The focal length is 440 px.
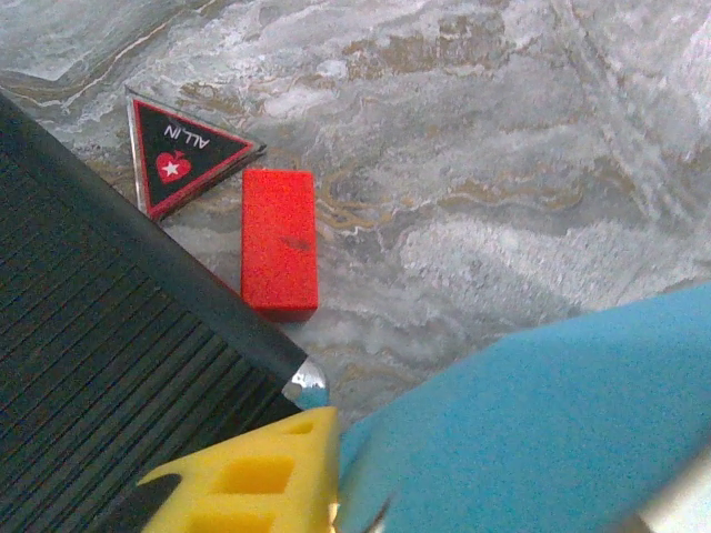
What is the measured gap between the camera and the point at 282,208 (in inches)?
7.05

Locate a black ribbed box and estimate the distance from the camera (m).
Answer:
[100,366], 0.116 m

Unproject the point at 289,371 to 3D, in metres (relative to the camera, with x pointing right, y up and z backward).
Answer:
(-0.021, -0.030, -0.126)

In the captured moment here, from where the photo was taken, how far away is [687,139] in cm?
29.6

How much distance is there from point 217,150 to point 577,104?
0.23 meters

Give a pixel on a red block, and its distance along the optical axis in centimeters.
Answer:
(278, 251), 17.3 centimeters

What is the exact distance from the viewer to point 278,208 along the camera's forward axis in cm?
17.9

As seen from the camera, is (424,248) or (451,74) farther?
(451,74)

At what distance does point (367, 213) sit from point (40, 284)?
141 millimetres

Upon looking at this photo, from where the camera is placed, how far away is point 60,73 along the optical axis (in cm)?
20.5

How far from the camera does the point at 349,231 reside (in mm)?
216

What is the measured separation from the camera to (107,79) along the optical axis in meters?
0.21

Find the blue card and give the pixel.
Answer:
(544,433)

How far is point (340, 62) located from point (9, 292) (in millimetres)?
196

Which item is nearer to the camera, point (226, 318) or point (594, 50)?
point (226, 318)

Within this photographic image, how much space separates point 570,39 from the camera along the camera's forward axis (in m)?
0.30

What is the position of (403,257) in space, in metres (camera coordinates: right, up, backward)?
(0.021, 0.005, -0.219)

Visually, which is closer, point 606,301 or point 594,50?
point 606,301

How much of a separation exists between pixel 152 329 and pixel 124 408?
0.02 meters

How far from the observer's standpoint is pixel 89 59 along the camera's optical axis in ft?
0.69
